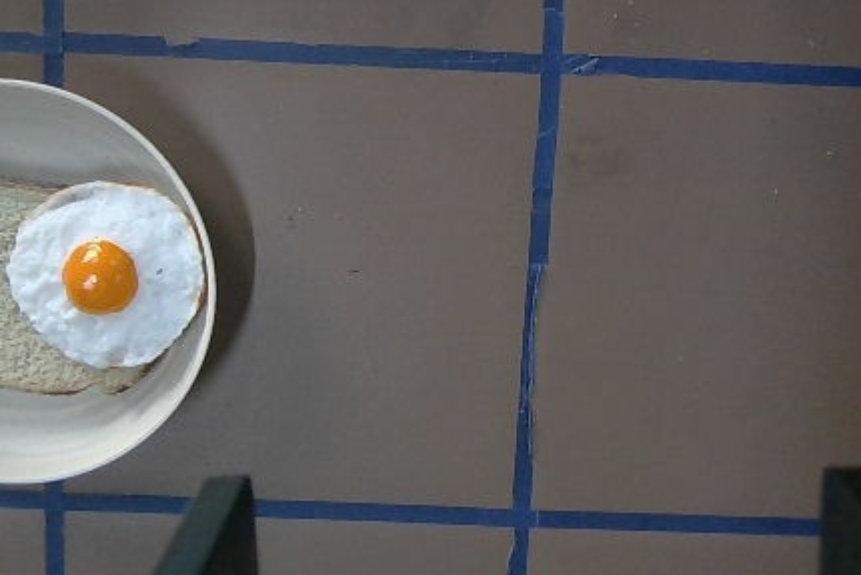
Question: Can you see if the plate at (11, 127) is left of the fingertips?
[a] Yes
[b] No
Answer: [a] Yes

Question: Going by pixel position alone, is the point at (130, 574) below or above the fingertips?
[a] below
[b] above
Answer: [a] below

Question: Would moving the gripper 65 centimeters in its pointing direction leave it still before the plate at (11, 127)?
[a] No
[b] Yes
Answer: [a] No

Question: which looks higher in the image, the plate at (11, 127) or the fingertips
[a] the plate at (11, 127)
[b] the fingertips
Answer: [a] the plate at (11, 127)

